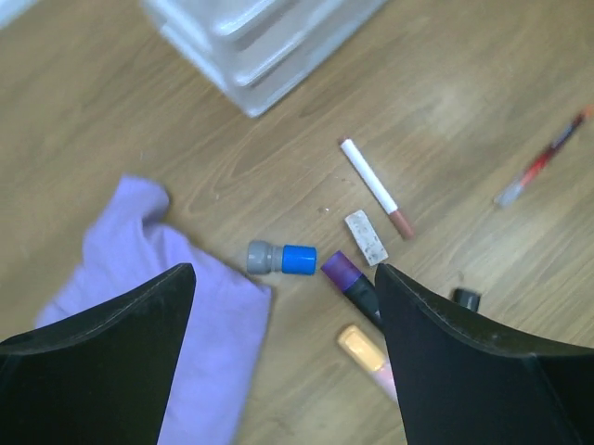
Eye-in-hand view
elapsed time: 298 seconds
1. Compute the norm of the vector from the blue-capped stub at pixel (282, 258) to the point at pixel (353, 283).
71mm
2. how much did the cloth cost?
can't tell that from a photo
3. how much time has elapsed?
298 seconds have elapsed.
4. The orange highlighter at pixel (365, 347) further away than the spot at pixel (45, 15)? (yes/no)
no
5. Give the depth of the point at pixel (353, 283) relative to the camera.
345mm
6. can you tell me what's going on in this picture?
a gripper is hovering over a wooden surface with a cloth, some scattered pens and small items, and pale plastic trays at the top.
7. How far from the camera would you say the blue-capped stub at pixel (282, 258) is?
339mm
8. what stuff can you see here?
a purple cloth, markers, pens, an eraser-like block, plastic trays and black gripper fingers
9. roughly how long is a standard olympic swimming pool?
an olympic pool is 50 metres long.
